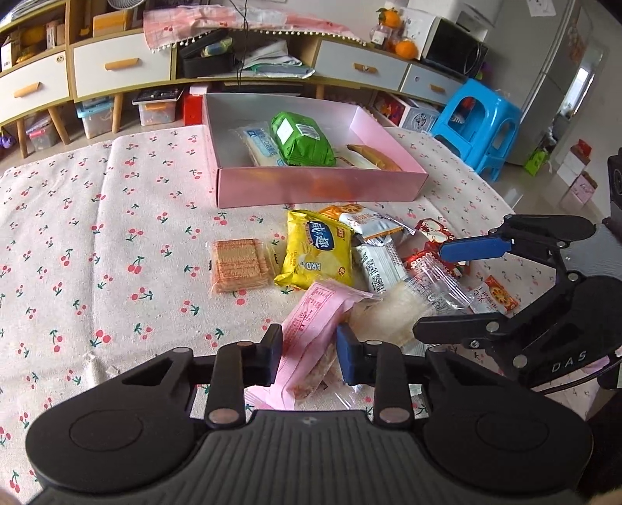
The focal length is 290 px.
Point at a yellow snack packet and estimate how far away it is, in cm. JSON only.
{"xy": [317, 249], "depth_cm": 22.3}
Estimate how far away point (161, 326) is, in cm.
17.7
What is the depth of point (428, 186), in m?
0.389
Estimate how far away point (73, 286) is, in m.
0.173
